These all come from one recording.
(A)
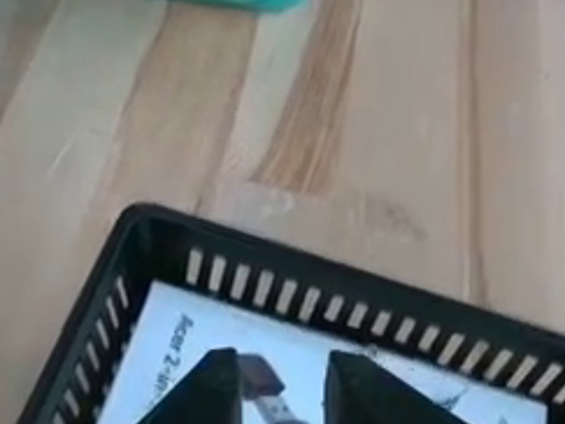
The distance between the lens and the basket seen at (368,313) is 21cm.
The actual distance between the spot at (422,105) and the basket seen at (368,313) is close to 14cm.
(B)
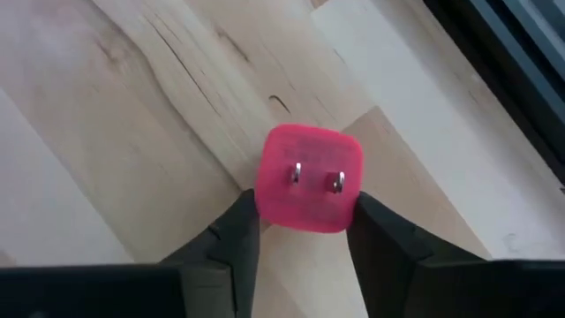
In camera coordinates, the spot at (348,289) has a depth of 13cm.
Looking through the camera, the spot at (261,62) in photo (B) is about 13cm away.
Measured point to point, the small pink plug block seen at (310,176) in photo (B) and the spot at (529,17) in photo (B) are 13cm apart.
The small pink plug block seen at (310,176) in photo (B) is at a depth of 9cm.
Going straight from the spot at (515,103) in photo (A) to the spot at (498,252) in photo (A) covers 8cm.
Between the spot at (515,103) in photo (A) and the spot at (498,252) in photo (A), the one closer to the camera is the spot at (498,252) in photo (A).
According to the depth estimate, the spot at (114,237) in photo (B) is 12cm from the camera.
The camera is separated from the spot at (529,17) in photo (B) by 13cm.
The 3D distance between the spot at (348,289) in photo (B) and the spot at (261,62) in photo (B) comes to 11cm.
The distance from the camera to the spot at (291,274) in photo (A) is 21cm.
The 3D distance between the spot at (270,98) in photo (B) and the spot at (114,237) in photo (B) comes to 9cm.
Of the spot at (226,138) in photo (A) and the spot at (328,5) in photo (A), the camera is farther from the spot at (328,5) in photo (A).
